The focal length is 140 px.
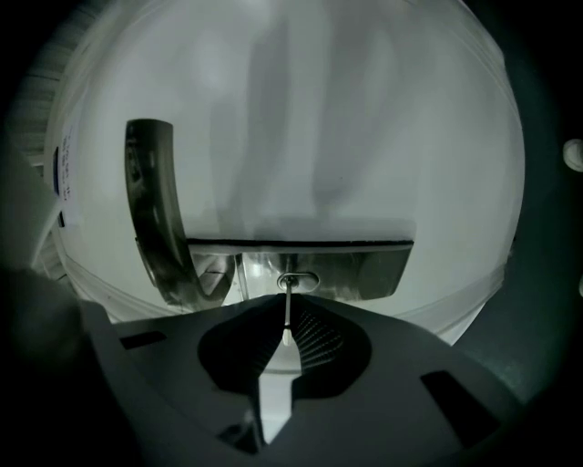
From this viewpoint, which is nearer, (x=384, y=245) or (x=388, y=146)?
(x=388, y=146)

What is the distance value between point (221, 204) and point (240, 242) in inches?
1.47

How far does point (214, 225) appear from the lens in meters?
0.12

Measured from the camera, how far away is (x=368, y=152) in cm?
9.7

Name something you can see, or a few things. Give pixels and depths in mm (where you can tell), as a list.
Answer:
- steel lock plate [368,268]: 121 mm
- oval keyhole [297,280]: 126 mm
- curved door handle [154,204]
- thin metal key [287,307]

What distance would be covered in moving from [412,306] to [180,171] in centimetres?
34.1

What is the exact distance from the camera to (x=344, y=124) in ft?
0.30

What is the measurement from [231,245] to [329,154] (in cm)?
11.4

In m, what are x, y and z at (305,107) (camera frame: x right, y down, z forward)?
(0.010, -0.098, 0.087)

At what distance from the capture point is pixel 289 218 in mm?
116

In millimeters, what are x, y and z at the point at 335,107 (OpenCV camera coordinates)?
(35, -100, 86)

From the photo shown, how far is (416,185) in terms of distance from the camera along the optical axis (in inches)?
4.10

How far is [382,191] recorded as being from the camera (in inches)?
4.22

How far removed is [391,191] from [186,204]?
191 millimetres

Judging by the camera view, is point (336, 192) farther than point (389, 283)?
No

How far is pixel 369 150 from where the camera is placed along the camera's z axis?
0.10 m

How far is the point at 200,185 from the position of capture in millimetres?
106
